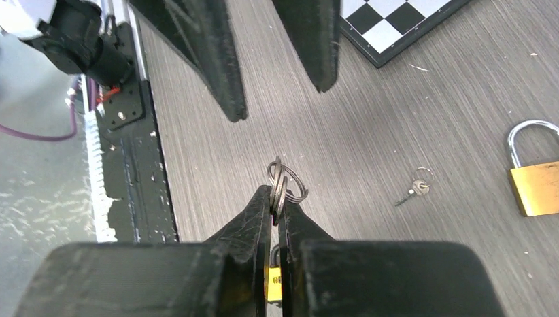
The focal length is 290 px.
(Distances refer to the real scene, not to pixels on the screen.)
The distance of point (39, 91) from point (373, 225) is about 63.0 centimetres.
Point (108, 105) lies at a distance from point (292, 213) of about 48.3 centimetres.
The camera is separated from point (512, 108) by 33.1 centimetres.
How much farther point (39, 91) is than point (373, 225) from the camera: 20.8 centimetres.
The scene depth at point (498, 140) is 32.6 centimetres.
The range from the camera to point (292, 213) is 10.8 centimetres.
